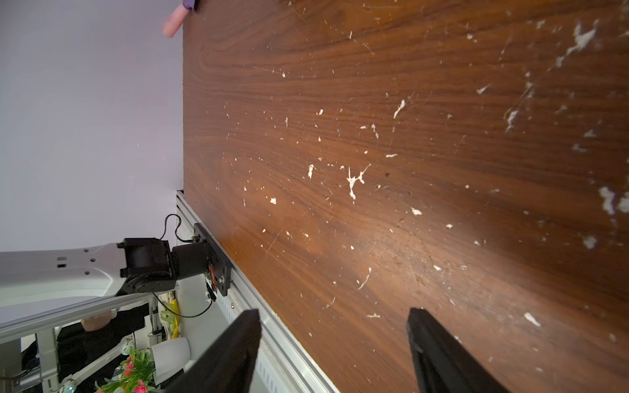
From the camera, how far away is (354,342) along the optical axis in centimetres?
20.6

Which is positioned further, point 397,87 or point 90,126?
point 90,126

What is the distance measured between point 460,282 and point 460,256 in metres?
0.015

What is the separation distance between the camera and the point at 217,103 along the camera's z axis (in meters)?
0.390

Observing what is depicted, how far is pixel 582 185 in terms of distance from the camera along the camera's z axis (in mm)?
102

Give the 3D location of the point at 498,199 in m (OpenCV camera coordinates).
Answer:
(0.099, 0.001, 0.124)

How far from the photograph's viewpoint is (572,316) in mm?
107

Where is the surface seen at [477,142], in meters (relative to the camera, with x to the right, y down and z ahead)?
(0.091, -0.030, 0.129)

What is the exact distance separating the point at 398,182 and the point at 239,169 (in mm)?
262

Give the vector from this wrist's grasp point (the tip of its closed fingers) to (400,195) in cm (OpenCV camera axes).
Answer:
(5.8, -5.2, 6.9)

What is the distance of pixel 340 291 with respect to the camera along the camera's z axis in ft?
0.700

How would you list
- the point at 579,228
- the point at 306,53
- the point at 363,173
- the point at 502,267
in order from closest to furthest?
the point at 579,228 < the point at 502,267 < the point at 363,173 < the point at 306,53

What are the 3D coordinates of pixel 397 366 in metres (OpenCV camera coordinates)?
(0.060, 0.126, 0.176)

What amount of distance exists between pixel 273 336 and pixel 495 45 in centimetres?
35.7

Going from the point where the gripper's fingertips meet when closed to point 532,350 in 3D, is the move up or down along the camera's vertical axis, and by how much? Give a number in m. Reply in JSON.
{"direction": "down", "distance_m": 0.026}

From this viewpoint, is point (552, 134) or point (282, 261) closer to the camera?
point (552, 134)

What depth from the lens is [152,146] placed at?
596 mm

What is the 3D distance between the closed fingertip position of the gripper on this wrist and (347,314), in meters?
0.128

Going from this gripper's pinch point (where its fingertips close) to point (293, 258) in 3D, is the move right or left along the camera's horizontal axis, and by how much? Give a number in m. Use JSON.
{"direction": "left", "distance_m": 0.033}

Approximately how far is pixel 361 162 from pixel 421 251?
7.9 cm

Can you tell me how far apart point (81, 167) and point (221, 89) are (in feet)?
1.477

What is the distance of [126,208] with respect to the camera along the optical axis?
0.599 metres

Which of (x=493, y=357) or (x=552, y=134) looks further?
(x=493, y=357)

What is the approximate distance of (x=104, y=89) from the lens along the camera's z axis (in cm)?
51.7

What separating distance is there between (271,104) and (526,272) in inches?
10.75

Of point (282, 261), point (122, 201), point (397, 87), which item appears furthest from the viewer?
point (122, 201)

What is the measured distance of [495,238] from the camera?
126mm
